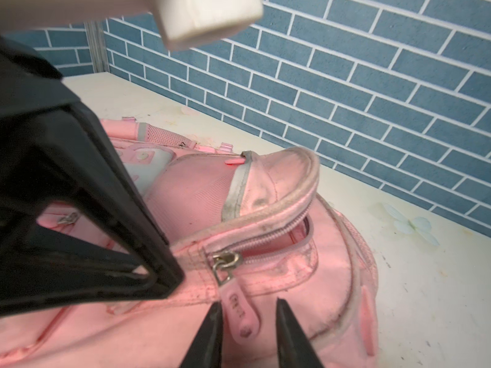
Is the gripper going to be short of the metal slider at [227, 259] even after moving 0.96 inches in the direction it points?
Nope
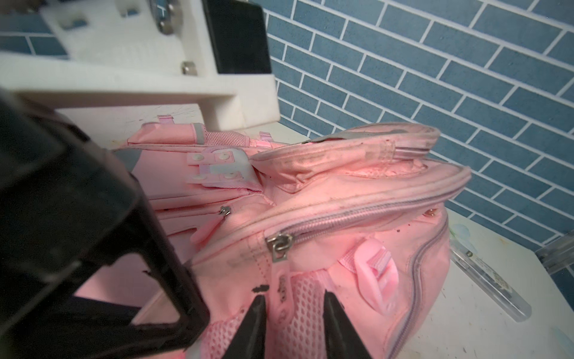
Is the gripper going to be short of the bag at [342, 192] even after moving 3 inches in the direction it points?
Nope
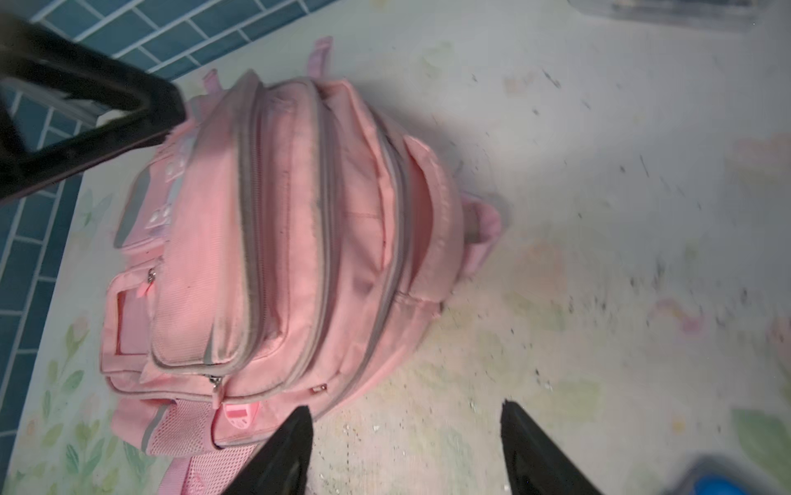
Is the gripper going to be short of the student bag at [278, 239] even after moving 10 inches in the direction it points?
Nope
